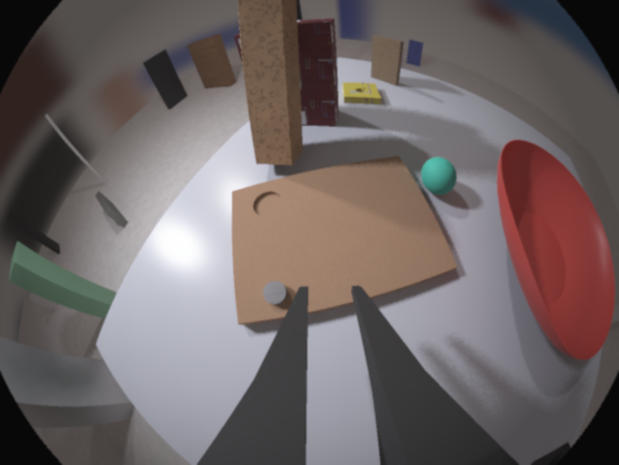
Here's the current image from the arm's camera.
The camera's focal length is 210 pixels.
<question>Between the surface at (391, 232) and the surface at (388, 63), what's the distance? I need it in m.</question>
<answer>About 0.35 m.</answer>
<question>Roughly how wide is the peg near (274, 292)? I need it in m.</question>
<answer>About 0.02 m.</answer>
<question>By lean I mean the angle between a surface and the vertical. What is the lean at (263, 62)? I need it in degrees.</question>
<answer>About 21 deg.</answer>
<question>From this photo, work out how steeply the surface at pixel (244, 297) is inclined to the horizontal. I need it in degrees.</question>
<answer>About 0 deg.</answer>
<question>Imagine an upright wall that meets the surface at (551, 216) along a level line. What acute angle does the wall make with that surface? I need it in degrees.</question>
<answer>About 61 deg.</answer>
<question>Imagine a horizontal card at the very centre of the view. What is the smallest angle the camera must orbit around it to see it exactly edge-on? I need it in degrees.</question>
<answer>About 62 deg.</answer>
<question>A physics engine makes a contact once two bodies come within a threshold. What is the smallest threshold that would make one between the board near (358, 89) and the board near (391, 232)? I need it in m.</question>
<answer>About 0.14 m.</answer>
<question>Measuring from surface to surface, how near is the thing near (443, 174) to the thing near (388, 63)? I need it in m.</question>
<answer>About 0.25 m.</answer>
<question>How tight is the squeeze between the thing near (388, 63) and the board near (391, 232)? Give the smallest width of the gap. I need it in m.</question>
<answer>About 0.24 m.</answer>
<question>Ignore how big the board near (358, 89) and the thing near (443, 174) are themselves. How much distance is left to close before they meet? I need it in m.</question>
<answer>About 0.16 m.</answer>
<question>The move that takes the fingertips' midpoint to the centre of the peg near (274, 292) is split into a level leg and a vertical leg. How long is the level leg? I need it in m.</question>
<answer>About 0.04 m.</answer>
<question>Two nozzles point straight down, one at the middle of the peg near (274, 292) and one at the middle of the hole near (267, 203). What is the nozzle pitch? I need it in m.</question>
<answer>About 0.09 m.</answer>
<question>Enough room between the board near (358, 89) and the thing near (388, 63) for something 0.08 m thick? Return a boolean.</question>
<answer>False</answer>
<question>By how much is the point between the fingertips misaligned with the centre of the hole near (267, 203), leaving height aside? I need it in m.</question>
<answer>About 0.11 m.</answer>
